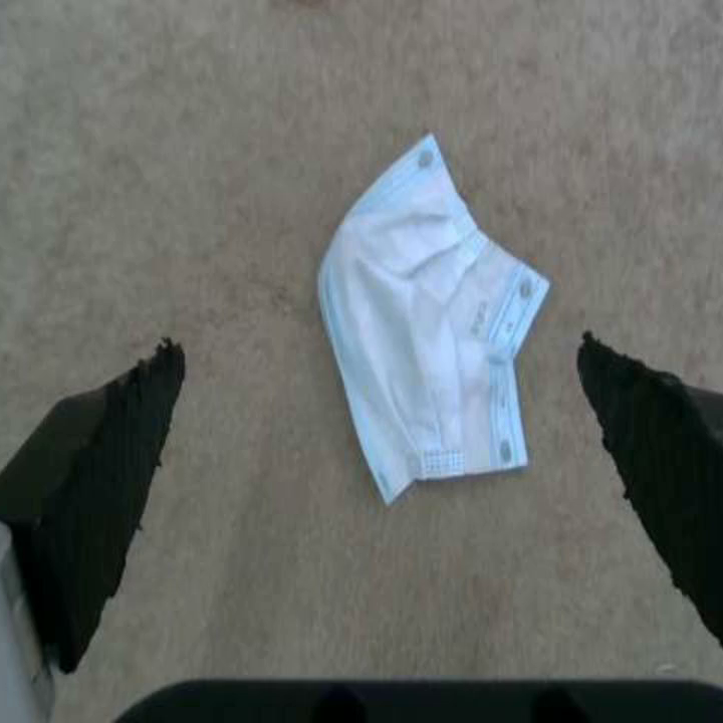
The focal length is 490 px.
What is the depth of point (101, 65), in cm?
23.9
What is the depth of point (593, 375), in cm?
11.7
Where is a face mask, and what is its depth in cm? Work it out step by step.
Pixel: (430, 307)
Opposite edges: (331, 343), (546, 280)
Size in the image = √((546 - 331)² + (343 - 280)²) = 224 px
True size ≈ 10.8 cm
Distance from the camera = focal length · true size / size in the image = 490 · 10.8 / 224 = 23.6 cm
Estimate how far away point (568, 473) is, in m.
0.228
